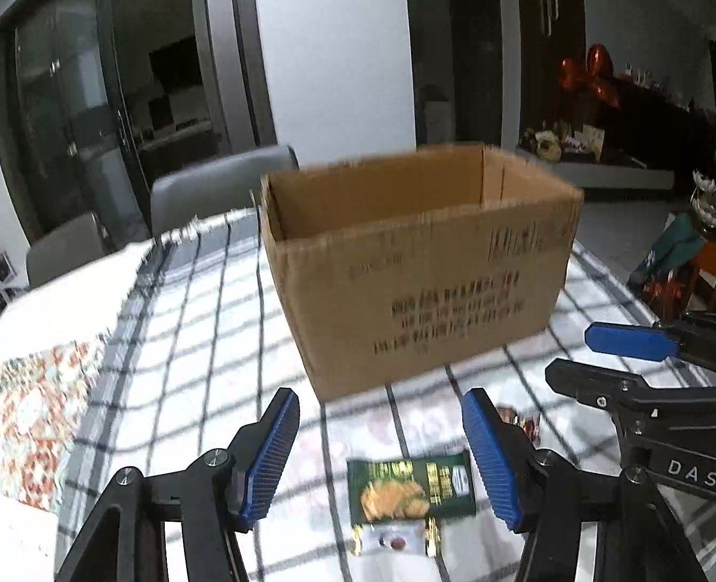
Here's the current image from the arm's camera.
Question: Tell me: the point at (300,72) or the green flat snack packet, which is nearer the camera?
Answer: green flat snack packet

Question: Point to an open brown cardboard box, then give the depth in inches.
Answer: (416,268), 8 inches

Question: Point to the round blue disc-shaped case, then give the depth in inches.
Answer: Can't see any round blue disc-shaped case

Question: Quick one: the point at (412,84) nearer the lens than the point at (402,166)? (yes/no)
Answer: No

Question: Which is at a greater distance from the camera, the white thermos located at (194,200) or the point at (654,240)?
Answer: Can't see any white thermos

